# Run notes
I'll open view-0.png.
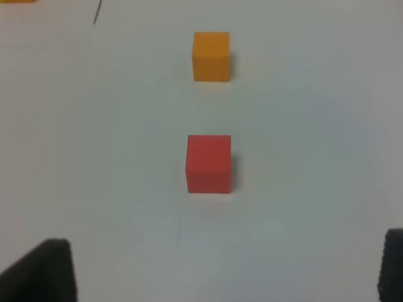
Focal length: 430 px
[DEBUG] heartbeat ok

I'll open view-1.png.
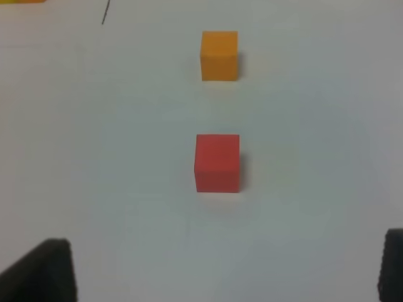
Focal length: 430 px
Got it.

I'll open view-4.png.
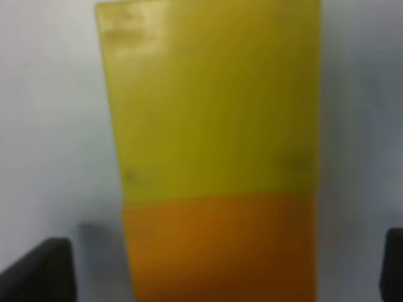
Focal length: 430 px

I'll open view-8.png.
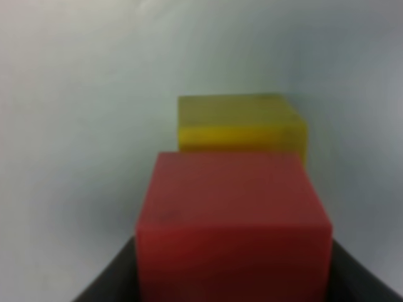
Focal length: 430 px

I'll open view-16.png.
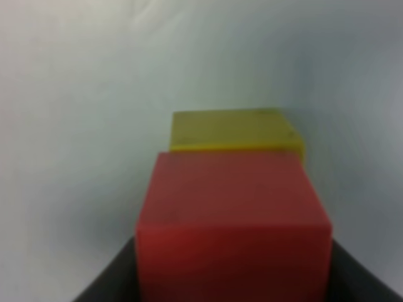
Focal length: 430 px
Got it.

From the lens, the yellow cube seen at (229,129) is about 144 mm away.
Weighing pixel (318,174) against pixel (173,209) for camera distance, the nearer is pixel (173,209).
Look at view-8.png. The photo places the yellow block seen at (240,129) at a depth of 136 mm.
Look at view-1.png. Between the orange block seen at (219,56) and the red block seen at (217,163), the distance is 145 mm.
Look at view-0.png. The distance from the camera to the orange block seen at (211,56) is 475 mm.
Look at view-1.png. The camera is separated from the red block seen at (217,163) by 388 mm.
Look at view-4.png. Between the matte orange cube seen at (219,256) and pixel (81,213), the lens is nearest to the matte orange cube seen at (219,256).
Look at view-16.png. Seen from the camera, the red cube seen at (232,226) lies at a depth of 97 mm.
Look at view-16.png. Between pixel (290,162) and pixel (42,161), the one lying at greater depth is pixel (42,161).
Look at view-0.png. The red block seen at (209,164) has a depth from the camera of 388 mm.
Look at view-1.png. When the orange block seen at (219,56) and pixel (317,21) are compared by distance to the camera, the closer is the orange block seen at (219,56).
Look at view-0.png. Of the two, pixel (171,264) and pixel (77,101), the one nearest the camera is pixel (171,264).
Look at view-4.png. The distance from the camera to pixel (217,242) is 103 mm.
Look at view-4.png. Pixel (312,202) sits 102 mm from the camera.
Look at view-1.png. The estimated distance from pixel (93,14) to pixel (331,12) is 321 mm.
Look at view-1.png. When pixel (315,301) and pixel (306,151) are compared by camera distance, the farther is pixel (306,151).
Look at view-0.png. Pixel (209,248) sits 382 mm from the camera.
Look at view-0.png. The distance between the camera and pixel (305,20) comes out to 570 mm.
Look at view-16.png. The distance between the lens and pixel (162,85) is 159 mm.
